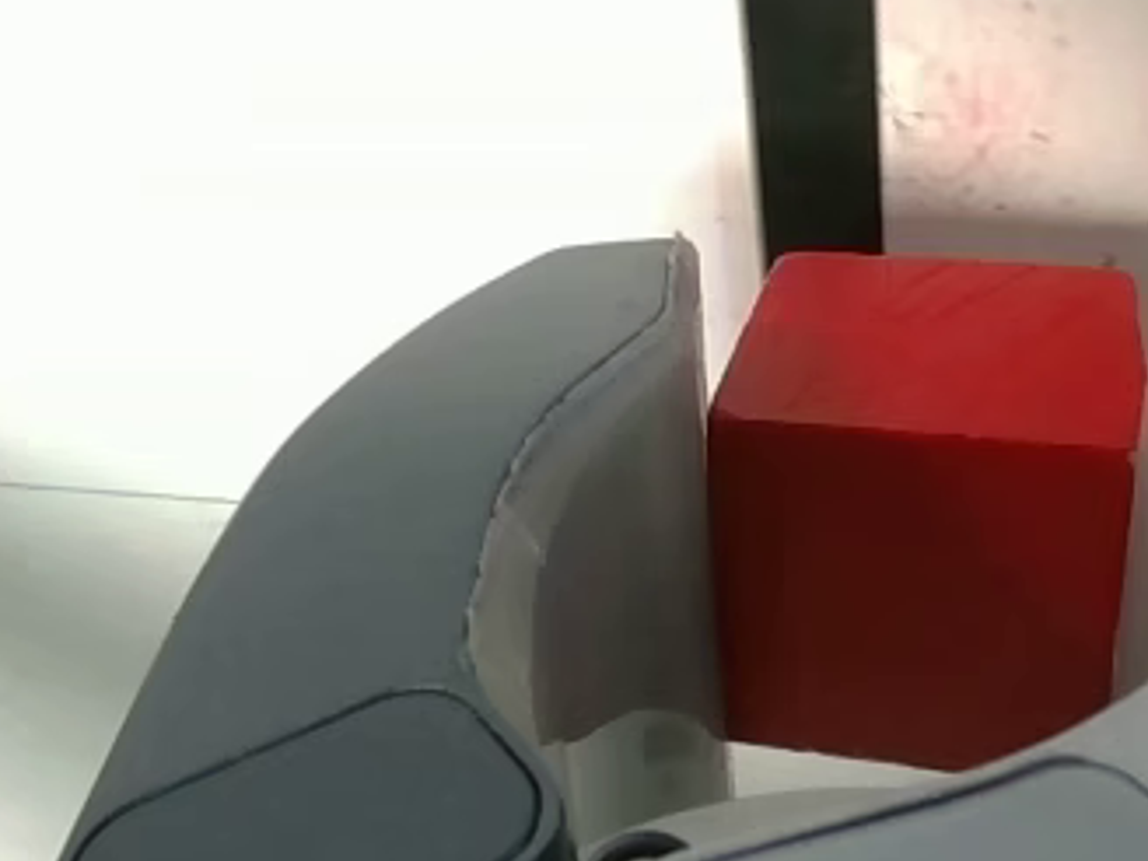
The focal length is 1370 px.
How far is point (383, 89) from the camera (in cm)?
20.1
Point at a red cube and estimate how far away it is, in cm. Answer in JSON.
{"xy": [876, 554], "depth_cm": 12.5}
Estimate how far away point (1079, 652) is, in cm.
12.3
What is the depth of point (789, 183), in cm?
19.4
